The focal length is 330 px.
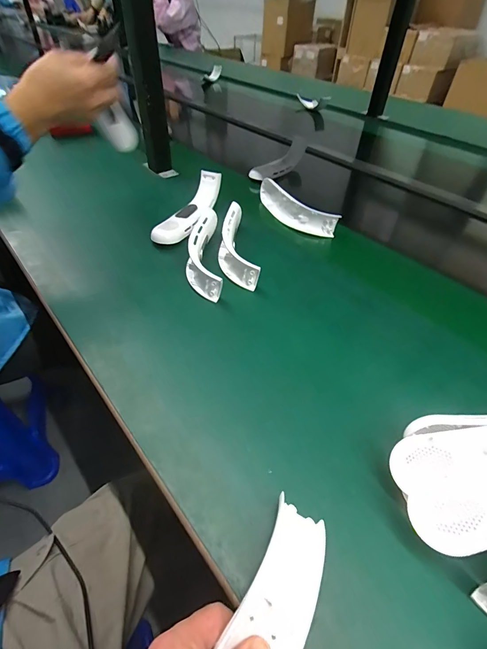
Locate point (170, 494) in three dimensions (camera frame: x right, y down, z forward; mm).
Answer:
(-65, 150, 293)

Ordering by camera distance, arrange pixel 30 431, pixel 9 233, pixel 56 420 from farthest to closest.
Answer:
pixel 56 420, pixel 30 431, pixel 9 233

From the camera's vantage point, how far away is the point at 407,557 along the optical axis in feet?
0.889

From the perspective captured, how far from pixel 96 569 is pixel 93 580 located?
1.5 centimetres

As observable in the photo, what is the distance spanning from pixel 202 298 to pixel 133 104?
1.489ft

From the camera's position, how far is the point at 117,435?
1.128 metres

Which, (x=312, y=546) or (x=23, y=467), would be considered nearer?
(x=312, y=546)

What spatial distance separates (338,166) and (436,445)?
3.305ft

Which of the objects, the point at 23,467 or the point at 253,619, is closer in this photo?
the point at 253,619

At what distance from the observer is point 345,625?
0.783 feet

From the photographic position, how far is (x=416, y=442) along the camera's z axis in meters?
0.291

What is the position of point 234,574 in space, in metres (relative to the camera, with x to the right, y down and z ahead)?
(-0.007, 0.193, 0.255)

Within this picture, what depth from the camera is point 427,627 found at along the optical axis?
23.9 centimetres

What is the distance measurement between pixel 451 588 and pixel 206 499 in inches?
7.89

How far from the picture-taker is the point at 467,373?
1.273ft

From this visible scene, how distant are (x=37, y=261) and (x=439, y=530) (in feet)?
1.952

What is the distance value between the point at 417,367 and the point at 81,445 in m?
1.095

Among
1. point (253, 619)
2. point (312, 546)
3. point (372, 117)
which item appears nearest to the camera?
point (253, 619)

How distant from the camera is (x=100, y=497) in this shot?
57.4 cm

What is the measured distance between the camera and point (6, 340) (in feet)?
2.277

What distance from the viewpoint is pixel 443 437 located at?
28.9cm

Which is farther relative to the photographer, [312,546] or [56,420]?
[56,420]

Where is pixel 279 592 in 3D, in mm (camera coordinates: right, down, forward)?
(25, 186, 231)
